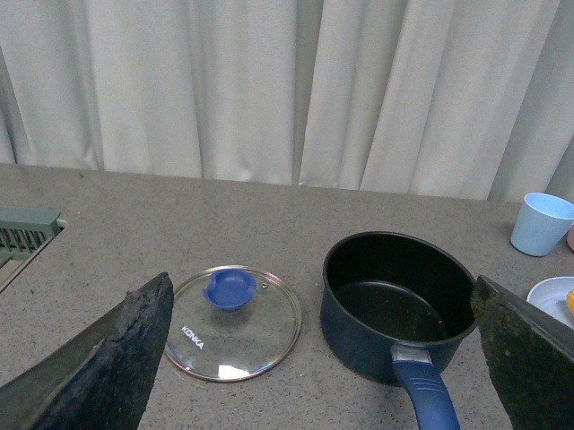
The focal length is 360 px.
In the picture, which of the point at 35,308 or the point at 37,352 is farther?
the point at 35,308

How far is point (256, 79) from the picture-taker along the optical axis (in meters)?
0.615

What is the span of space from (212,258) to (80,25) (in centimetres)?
45.6

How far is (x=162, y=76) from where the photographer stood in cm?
62.3

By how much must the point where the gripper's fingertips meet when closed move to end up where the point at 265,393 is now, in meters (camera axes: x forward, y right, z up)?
(0.260, -0.031, -0.157)

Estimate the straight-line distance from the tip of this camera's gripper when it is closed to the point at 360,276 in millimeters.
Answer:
397

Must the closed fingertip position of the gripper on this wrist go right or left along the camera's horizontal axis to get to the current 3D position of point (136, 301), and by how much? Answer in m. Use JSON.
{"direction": "left", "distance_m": 0.045}

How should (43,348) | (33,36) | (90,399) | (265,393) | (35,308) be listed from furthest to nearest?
(33,36) → (35,308) → (43,348) → (265,393) → (90,399)

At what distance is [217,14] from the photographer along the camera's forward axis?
0.571 metres

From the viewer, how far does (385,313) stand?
0.450m

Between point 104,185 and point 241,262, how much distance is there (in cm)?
35.0

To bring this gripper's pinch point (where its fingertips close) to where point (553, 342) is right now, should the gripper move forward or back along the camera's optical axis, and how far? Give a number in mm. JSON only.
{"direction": "back", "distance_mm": 30}

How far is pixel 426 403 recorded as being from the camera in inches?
10.69

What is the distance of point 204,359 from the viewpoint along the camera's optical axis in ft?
1.269

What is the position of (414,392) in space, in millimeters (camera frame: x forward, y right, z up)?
(283, 102, -137)

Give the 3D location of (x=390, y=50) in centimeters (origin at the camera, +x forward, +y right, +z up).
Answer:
(59.1, 17.3, 28.3)

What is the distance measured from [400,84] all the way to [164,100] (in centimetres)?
41.5

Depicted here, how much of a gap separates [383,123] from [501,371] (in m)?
0.601

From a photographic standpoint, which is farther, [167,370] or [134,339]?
[167,370]

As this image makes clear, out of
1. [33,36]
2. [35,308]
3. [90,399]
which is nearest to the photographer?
[90,399]

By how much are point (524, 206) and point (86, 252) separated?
68.3 centimetres

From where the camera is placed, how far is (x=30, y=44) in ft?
1.977

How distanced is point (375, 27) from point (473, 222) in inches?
15.14

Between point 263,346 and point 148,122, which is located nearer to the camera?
point 263,346

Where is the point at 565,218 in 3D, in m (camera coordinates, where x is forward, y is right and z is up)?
(0.528, 0.415, 0.004)

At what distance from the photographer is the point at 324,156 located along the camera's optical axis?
684 millimetres

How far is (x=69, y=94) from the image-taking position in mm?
658
